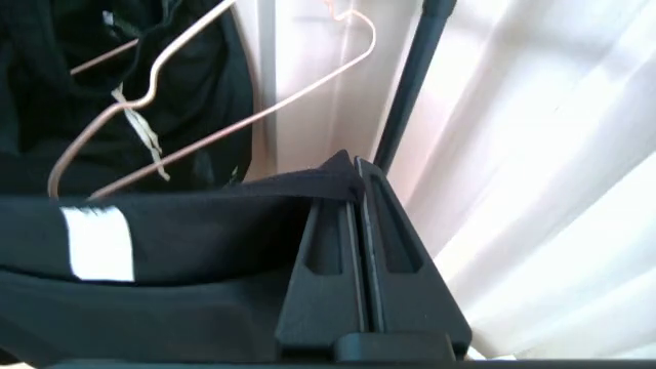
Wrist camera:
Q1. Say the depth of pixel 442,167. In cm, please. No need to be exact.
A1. Roughly 67 cm.

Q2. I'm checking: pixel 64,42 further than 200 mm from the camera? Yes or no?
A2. Yes.

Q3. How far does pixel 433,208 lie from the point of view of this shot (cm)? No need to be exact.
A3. About 78 cm.

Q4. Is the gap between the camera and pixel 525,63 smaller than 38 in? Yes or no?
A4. Yes.

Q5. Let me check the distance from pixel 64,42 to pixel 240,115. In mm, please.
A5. Somewhere around 284 mm.

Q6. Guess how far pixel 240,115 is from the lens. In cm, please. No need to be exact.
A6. About 63 cm from the camera.

